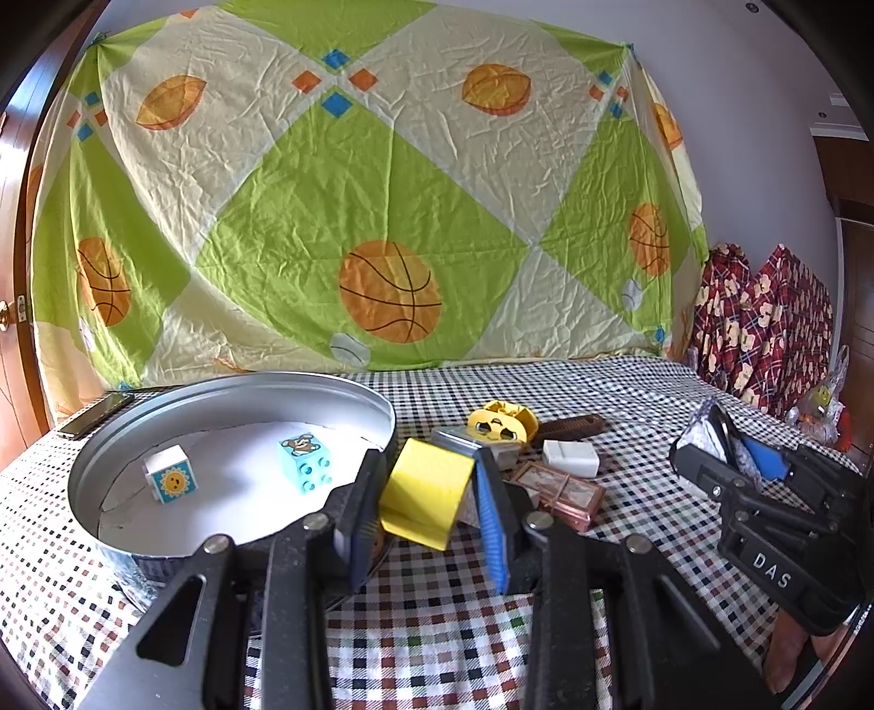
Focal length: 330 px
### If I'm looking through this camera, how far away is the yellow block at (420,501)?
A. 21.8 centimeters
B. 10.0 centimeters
B. 10.0 centimeters

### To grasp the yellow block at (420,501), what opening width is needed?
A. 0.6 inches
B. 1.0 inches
B. 1.0 inches

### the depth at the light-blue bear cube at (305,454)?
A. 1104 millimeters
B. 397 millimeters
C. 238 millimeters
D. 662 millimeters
C. 238 millimeters

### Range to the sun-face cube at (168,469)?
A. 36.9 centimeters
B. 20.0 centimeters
B. 20.0 centimeters

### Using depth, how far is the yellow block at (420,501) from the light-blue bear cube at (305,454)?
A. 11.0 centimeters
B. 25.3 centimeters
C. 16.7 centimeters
C. 16.7 centimeters

